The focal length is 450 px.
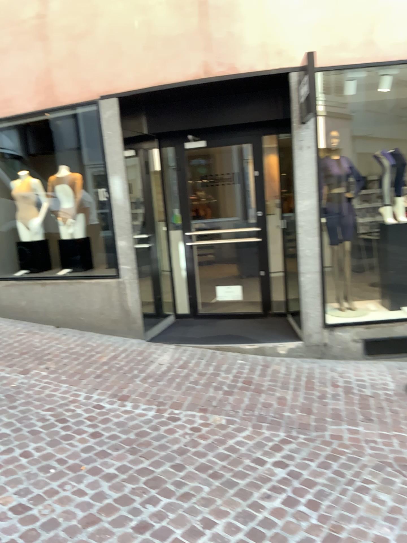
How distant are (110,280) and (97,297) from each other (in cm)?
25

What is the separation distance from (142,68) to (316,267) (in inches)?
99.0

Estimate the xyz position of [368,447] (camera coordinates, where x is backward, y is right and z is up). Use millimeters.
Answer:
(-2926, 1059, -1143)

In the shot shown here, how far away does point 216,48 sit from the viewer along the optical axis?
412cm

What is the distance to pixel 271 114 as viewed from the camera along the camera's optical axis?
15.6 ft

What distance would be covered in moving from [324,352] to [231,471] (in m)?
2.15

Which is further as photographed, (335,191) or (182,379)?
(335,191)

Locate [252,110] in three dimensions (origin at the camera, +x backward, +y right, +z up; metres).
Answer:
(-4.76, 0.50, 1.67)

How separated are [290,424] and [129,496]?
1.33 meters

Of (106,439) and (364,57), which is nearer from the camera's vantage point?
(106,439)

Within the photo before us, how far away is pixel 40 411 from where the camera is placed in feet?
10.7

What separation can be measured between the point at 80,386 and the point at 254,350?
1.70 meters

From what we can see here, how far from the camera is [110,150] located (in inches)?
180

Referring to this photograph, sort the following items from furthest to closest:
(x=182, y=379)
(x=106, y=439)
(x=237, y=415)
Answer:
(x=182, y=379)
(x=237, y=415)
(x=106, y=439)

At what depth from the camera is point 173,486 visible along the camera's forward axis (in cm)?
245

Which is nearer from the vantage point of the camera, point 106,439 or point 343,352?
point 106,439

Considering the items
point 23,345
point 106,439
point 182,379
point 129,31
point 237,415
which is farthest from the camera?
point 23,345

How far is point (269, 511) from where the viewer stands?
7.41 ft

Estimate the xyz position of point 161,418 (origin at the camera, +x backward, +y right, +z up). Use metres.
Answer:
(-3.25, -0.31, -1.06)

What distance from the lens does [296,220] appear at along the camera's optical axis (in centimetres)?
437

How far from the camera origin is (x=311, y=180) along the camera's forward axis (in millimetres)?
4254

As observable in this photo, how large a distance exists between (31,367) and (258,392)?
2.04 meters

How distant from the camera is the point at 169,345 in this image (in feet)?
15.3
